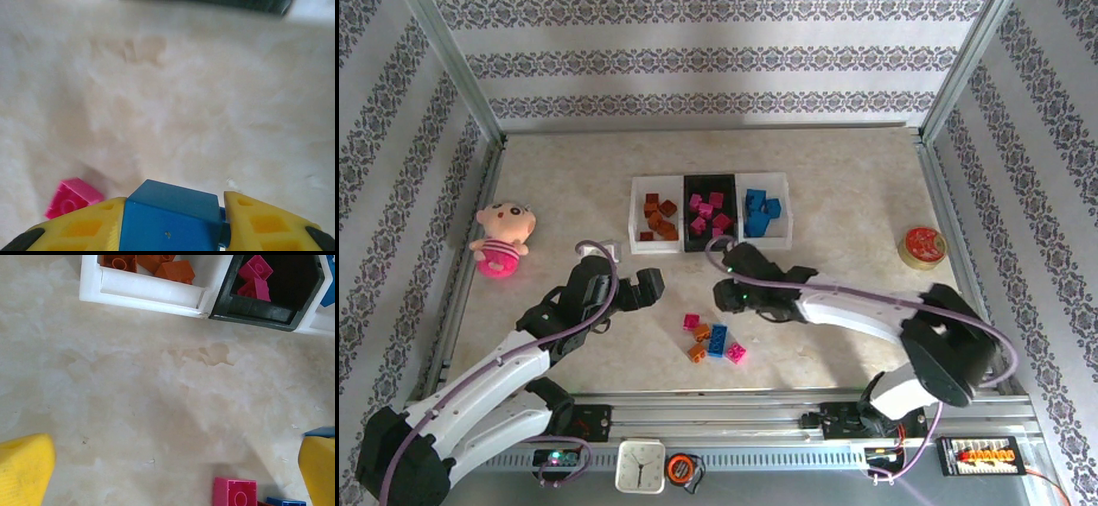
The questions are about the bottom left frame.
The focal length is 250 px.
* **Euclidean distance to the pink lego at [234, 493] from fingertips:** 15 cm
